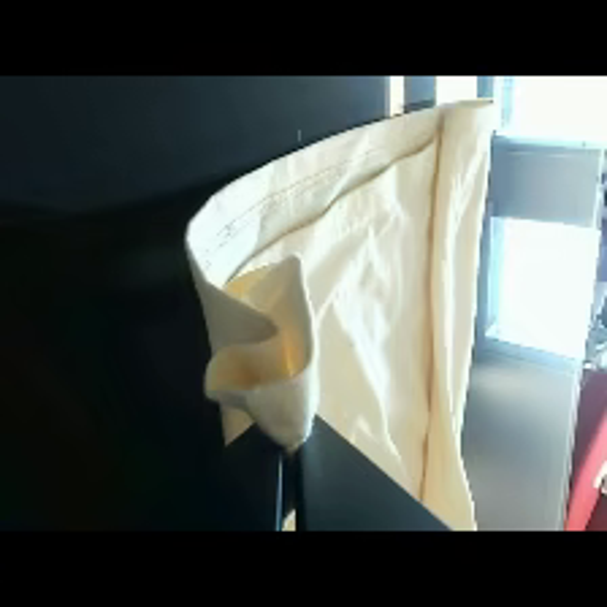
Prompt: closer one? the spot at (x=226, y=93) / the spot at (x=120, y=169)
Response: the spot at (x=120, y=169)

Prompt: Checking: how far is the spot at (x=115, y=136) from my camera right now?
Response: about 222 millimeters

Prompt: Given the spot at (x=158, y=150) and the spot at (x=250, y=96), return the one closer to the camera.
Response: the spot at (x=158, y=150)

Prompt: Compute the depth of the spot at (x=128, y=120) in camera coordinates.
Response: about 225 millimeters

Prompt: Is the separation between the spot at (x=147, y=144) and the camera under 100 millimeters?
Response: no

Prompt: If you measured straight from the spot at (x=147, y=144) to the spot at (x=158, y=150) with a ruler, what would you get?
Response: about 5 millimeters

